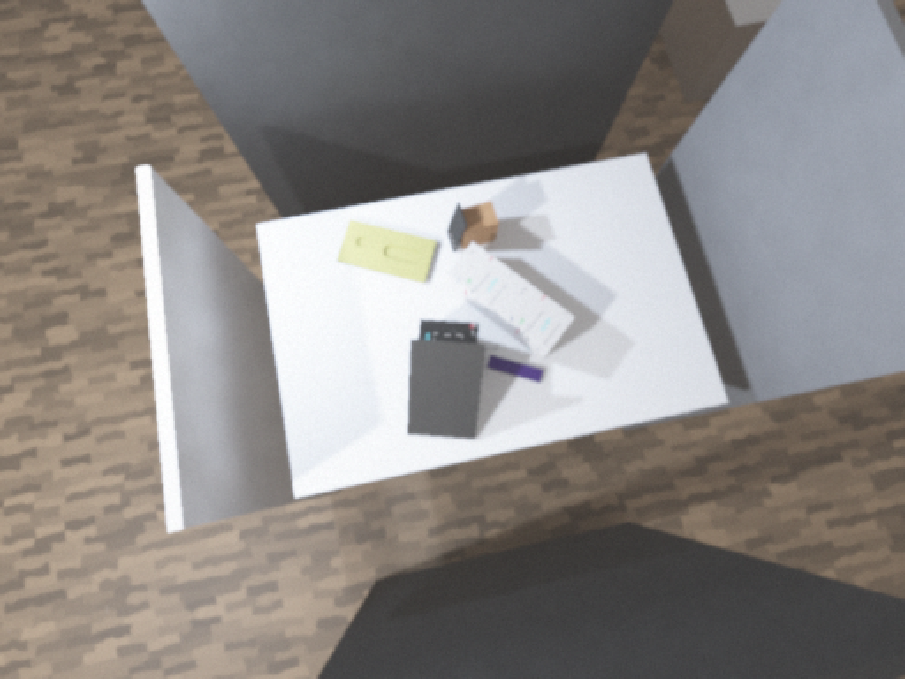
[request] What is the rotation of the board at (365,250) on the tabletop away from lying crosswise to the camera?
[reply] ~14°
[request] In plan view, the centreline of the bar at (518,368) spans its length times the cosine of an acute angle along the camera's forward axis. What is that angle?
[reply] ~78°
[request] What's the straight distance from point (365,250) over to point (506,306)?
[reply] ~31.5 cm
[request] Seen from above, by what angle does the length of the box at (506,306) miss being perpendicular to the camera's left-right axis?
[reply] ~56°
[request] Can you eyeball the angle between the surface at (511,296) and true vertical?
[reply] ~90°
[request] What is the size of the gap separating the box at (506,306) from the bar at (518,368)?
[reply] ~2.0 cm
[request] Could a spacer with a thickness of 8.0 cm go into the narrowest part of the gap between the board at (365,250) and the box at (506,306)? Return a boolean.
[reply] false
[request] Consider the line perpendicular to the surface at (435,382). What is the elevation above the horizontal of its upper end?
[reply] ~51°
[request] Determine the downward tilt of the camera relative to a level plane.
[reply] ~76°
